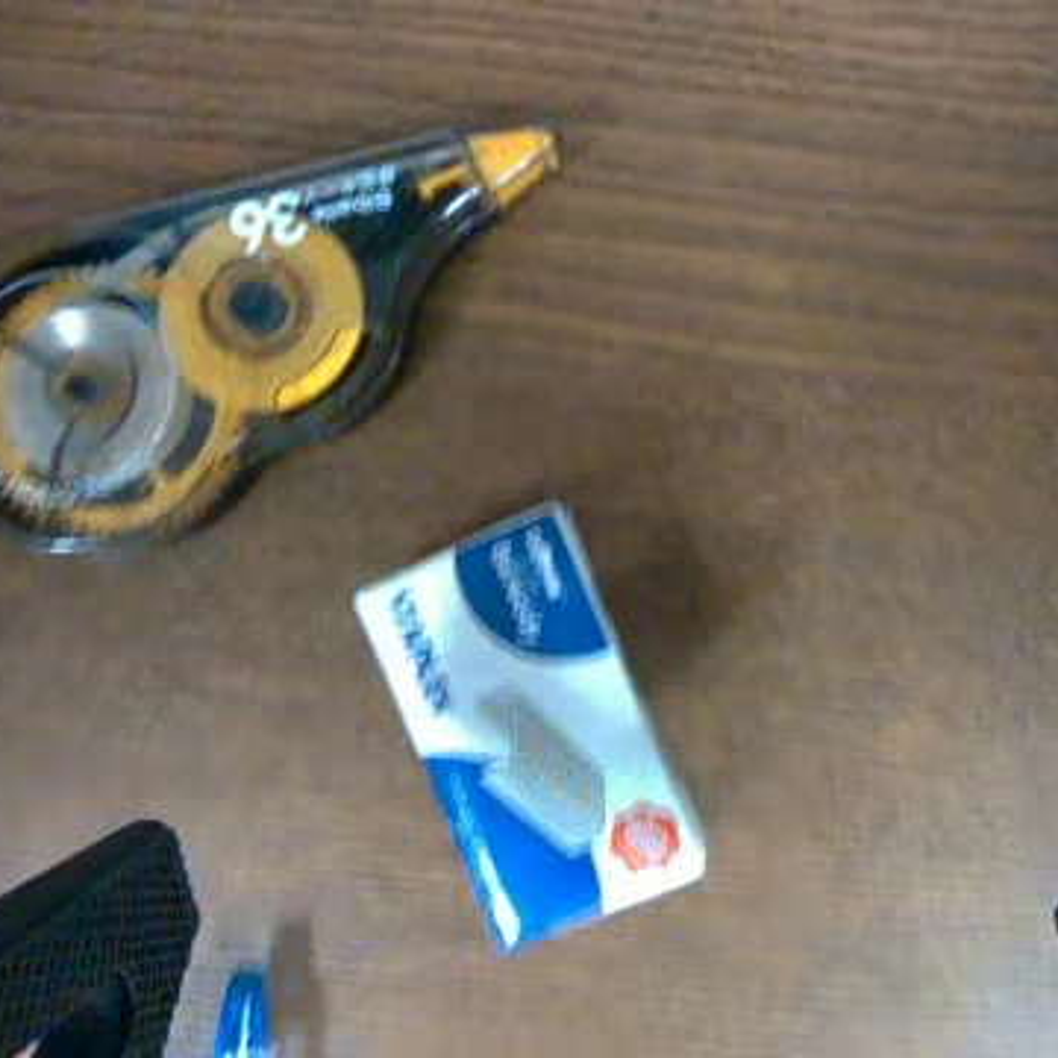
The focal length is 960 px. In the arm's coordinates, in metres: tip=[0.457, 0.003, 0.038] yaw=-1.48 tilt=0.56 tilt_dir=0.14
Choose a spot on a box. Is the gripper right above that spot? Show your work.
Box: pixel (568, 812)
Going straight down, the gripper lands at: (639, 815)
Gap right in the picture: about -0.009 m
Gap up in the picture: about 0.000 m
Picture right, in the arm's axes = (cos(yaw), sin(yaw)) = (cos(-1.48), sin(-1.48)) = (0.091, -0.996)
Picture up, in the arm's axes = (-sin(yaw), cos(yaw)) = (0.996, 0.091)
Move = gap right * picture right + gap up * picture up = -0.009 * (0.091, -0.996) + 0.000 * (0.996, 0.091) = (-0.001, 0.009) m
Target = tip + move = (0.457, 0.003) + (-0.001, 0.009) = (0.456, 0.012) m
Distance to move = sqrt((-0.001)^2 + 0.009^2) = 0.009 m
Lined up (within 0.02 m)? 0.009 < 0.02, so yes
